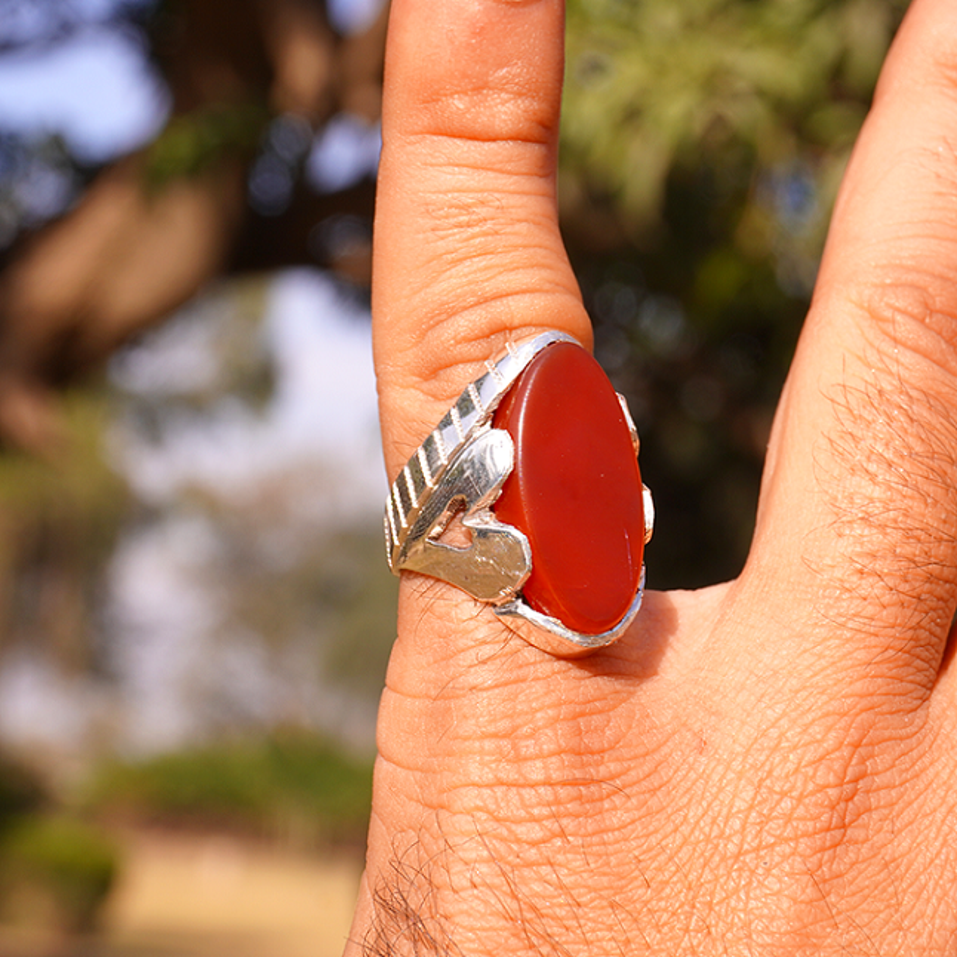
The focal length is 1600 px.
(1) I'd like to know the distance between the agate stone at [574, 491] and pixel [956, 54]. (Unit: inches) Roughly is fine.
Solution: Approx. 2 in
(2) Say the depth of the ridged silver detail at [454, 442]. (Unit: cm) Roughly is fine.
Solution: Approx. 13 cm
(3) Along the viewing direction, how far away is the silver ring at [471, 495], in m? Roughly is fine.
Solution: Approx. 0.13 m
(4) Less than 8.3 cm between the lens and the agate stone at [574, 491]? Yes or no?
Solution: No
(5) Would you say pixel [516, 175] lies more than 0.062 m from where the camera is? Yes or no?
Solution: Yes
